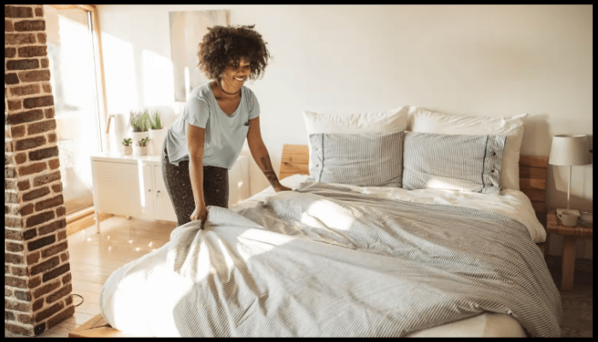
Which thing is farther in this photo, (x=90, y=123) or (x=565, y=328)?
(x=90, y=123)

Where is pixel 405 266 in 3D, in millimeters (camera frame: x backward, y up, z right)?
(-2061, -372, 415)

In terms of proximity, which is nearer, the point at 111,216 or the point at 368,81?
the point at 368,81

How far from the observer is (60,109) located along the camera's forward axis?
4.45 m

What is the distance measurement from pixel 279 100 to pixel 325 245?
2.11m

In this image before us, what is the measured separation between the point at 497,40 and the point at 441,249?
6.27 feet

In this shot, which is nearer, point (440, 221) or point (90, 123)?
point (440, 221)

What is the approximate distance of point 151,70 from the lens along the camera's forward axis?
4.57 meters

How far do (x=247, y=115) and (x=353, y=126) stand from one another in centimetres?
110

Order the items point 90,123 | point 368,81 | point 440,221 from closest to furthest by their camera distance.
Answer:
point 440,221
point 368,81
point 90,123

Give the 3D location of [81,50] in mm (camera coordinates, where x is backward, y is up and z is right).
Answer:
(-4613, 1049, -1901)

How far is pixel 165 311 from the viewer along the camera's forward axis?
1.86 meters

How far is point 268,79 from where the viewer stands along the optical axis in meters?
4.14

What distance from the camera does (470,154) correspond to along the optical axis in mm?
3303

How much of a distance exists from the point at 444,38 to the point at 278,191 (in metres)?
1.61

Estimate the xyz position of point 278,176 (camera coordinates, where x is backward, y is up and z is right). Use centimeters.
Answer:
(-422, -4, -16)

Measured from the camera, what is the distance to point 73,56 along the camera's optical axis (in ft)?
14.9

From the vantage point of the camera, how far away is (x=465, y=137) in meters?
3.36

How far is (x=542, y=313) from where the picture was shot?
1.90 m

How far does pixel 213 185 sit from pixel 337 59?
157 cm

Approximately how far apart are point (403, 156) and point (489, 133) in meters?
0.56

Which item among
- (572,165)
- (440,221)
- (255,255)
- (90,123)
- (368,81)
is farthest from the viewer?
(90,123)

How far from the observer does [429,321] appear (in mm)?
1686
